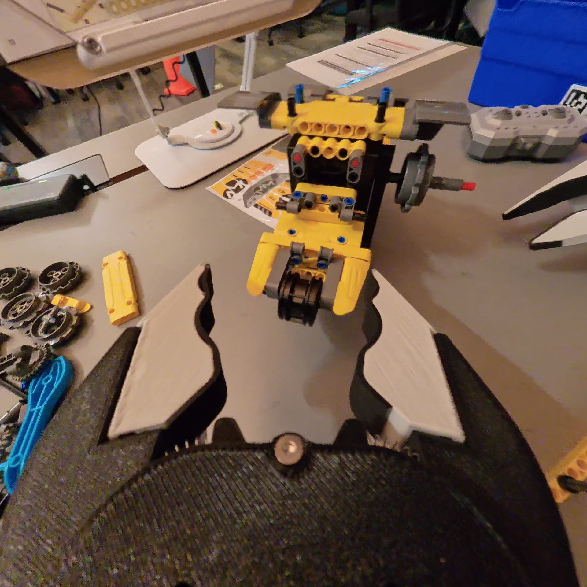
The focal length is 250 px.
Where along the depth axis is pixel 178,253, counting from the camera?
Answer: 26.4 cm
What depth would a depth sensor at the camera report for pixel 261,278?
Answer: 14.1 cm
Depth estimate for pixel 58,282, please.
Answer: 24.1 cm
